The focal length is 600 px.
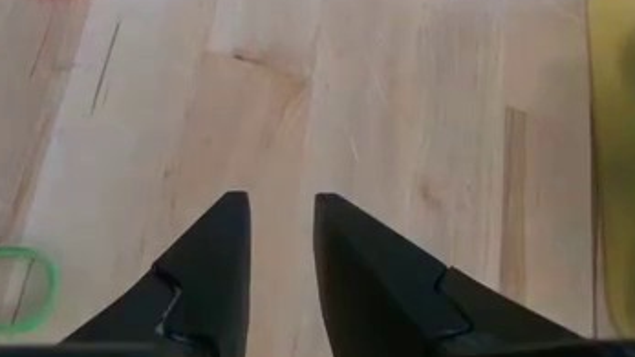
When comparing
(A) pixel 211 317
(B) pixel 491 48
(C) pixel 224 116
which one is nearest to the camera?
(A) pixel 211 317

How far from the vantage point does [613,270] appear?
0.862 ft

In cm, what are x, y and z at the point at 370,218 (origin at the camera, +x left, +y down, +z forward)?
(-0.8, 0.6, 9.7)

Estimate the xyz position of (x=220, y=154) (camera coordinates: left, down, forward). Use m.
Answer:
(0.036, -0.009, 0.215)

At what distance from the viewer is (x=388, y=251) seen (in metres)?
0.085

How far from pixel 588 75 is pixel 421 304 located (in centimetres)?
25.2

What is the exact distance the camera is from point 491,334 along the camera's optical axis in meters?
0.065

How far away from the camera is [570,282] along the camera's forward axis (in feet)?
0.853

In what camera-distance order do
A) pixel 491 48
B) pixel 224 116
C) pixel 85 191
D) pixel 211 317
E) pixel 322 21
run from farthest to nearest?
pixel 491 48
pixel 322 21
pixel 224 116
pixel 85 191
pixel 211 317

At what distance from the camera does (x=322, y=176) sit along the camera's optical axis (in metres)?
0.229

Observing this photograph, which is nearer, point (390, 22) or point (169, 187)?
point (169, 187)

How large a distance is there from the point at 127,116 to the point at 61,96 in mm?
24

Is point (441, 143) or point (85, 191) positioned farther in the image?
point (441, 143)

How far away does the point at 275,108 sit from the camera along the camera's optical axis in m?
0.227

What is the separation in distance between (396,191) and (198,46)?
94 mm

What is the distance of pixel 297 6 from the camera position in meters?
0.239

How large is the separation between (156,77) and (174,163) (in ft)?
0.108

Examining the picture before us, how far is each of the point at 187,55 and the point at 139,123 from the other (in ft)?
0.106

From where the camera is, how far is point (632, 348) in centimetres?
4.2

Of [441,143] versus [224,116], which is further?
[441,143]

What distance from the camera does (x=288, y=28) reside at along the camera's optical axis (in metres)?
0.236

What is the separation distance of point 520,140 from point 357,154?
77 millimetres

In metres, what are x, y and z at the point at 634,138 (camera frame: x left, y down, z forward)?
(-0.128, -0.017, 0.260)
